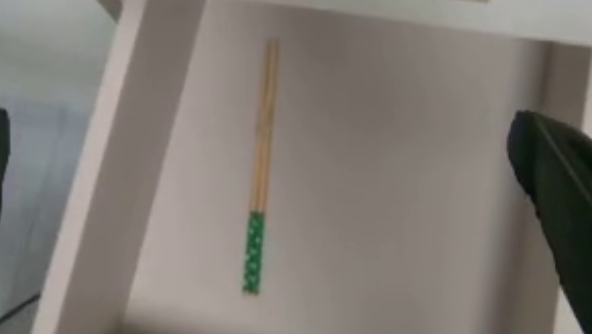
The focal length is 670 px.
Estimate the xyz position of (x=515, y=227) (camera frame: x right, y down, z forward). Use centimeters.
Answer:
(17.7, 4.9, 57.5)

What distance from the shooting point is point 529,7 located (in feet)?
1.06

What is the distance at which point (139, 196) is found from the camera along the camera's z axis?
565 millimetres

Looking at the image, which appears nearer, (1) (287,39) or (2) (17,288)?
(1) (287,39)

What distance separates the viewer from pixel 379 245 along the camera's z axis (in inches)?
23.00

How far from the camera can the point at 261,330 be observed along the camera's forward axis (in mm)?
578

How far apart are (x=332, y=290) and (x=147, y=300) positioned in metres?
0.16

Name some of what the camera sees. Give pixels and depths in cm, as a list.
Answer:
- open white drawer (460, 269): 57.3 cm

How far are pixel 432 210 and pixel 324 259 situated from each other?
3.94 inches

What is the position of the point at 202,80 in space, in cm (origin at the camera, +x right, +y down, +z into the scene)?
(-8.9, -8.0, 61.8)

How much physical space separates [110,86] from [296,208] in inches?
7.98

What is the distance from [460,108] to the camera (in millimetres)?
598

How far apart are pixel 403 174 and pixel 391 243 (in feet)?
0.20

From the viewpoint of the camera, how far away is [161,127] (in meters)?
0.58

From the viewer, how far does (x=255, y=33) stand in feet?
2.06

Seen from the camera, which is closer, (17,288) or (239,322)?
(239,322)

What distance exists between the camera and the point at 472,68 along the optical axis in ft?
1.98
